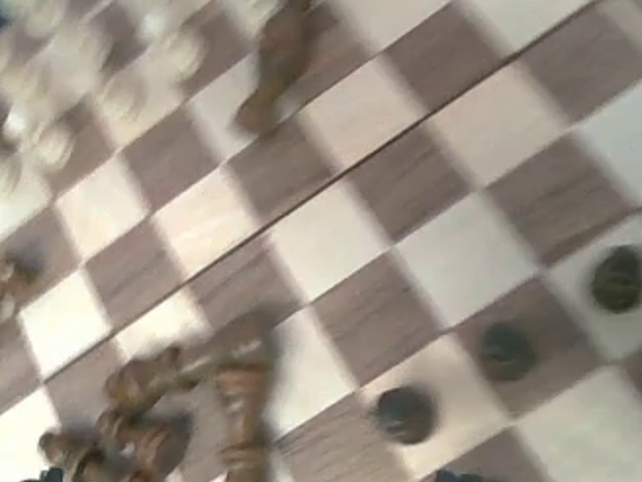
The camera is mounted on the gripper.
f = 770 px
- Can you tell if pixel (87, 91) is closer to the camera than pixel (564, 416)?
- No.
- how about pixel (568, 443), is it farther than 14 inches from the camera
- No.
- Distance of pixel (259, 277) relative to pixel (87, 91)? No need to be exact.
- 4 inches.
- which of pixel (549, 386) and pixel (298, 14) does the camera see from farther away
- Pixel (298, 14).
- Quick one: depth of pixel (259, 277)? No need to be exact.
- 10 inches.
- What depth does the camera see pixel (108, 416) at? No need to be exact.
- 9 inches.
- Checking: how far is pixel (298, 14) from pixel (564, 416)? No need to be exact.
- 6 inches.
- Quick check: how far is pixel (549, 386) from pixel (108, 416)? No need to be exact.
- 5 inches.
